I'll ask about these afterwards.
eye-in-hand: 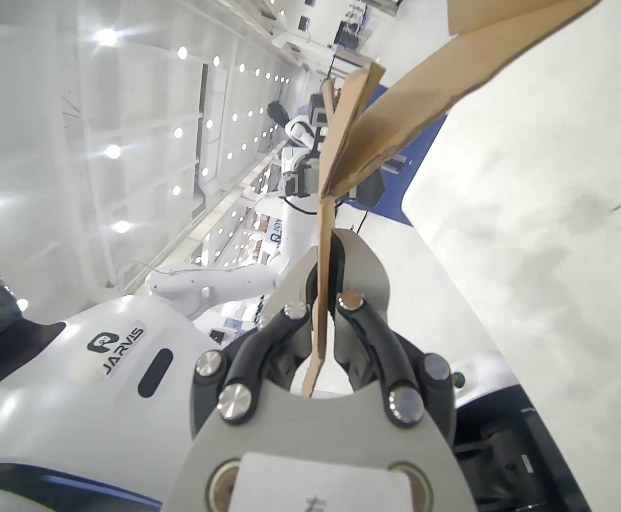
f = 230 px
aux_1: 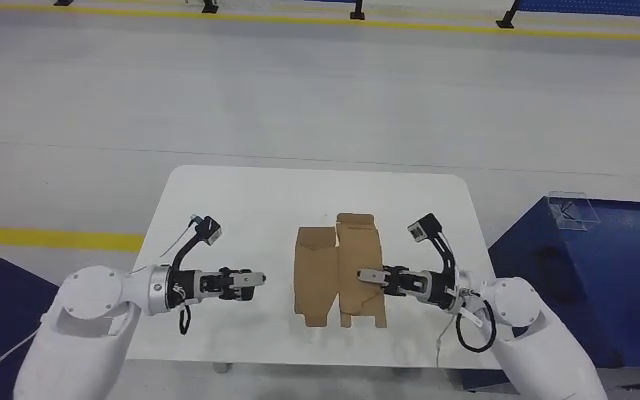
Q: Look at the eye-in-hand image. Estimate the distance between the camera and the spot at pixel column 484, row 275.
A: 358 mm
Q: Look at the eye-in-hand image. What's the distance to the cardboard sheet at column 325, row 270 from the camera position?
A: 102 mm
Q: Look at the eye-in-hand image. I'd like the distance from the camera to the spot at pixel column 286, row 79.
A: 7234 mm
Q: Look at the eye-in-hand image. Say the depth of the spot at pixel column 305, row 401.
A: 59 mm
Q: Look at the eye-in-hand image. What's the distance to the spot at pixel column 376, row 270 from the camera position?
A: 99 mm
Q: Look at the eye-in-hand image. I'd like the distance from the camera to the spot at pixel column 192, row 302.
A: 524 mm
